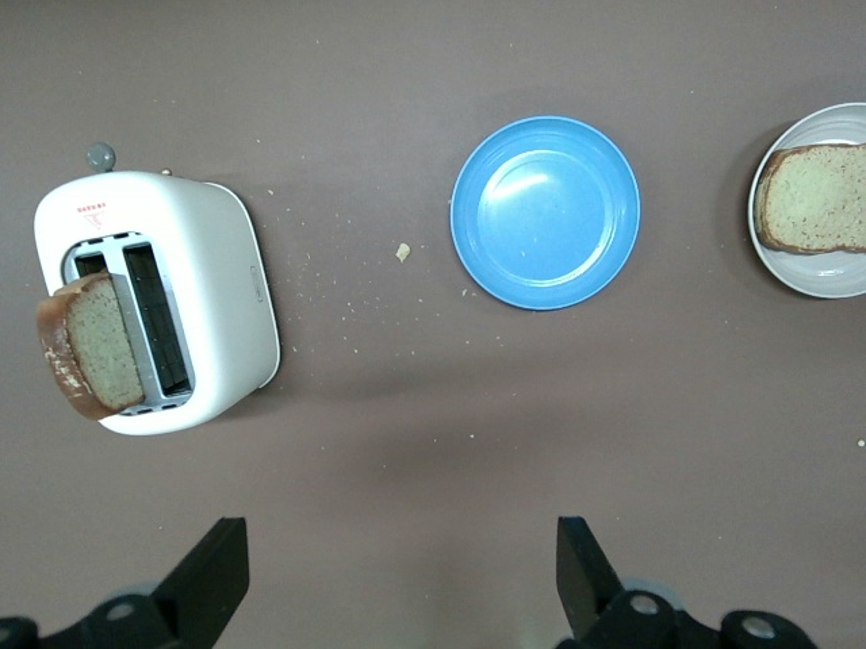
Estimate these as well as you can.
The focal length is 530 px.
Query: Fill the blank with left or right so the sentence is correct for the camera view: 'The gripper is not to the ___ of the toaster.'
Result: Left
Query: To keep clear of the toaster, which way should the gripper head, right or left, from the camera's view?
Result: Right
